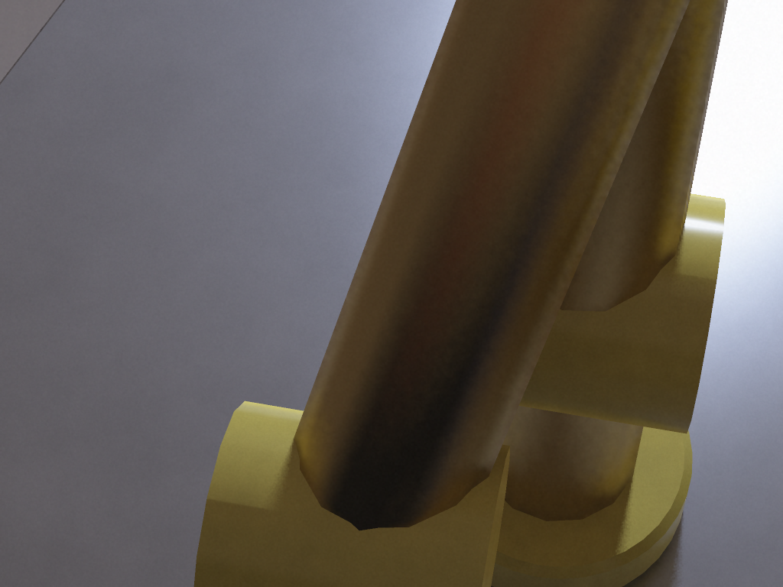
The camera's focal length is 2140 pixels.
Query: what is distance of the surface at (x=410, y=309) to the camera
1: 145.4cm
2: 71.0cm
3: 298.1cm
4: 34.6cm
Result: 2
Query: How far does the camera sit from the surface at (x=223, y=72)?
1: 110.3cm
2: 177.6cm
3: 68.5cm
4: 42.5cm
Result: 1
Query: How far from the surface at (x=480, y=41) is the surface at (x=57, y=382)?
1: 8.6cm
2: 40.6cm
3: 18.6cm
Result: 2
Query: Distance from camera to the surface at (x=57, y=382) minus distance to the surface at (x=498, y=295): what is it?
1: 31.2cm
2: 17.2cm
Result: 1
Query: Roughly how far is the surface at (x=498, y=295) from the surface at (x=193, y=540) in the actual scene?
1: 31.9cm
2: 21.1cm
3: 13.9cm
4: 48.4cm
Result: 1
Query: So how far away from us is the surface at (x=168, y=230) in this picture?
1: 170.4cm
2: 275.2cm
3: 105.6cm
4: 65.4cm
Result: 3
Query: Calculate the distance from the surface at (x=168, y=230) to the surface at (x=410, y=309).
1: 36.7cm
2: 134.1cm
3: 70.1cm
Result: 1
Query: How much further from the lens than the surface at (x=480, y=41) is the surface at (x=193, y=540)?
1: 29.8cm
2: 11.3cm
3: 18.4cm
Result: 1
